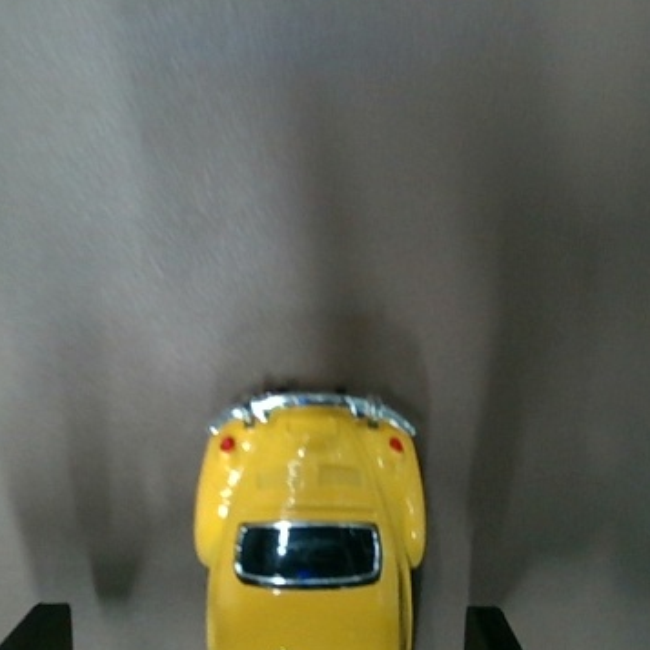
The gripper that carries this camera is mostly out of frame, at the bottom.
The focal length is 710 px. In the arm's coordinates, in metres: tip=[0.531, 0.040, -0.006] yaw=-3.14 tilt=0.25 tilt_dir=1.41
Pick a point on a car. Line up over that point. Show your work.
Car: at (310, 614)
Where the gripper would land: (270, 626)
Error right in the picture ~ 0.011 m
Error up in the picture ~ 0.034 m
Picture right, in the arm's axes = (cos(yaw), sin(yaw)) = (cos(-3.14), sin(-3.14)) = (-1.000, -0.002)
Picture up, in the arm's axes = (-sin(yaw), cos(yaw)) = (0.002, -1.000)
Move = error right * picture right + error up * picture up = 0.011 * (-1.000, -0.002) + 0.034 * (0.002, -1.000) = (-0.011, -0.034) m
Goal = tip + move = (0.531, 0.040) + (-0.011, -0.034) = (0.520, 0.006) m
Length of the move = sqrt((-0.011)**2 + (-0.034)**2) = 0.036 m
Lined up before moving (within 0.02 m)? 0.036 >= 0.02, so no
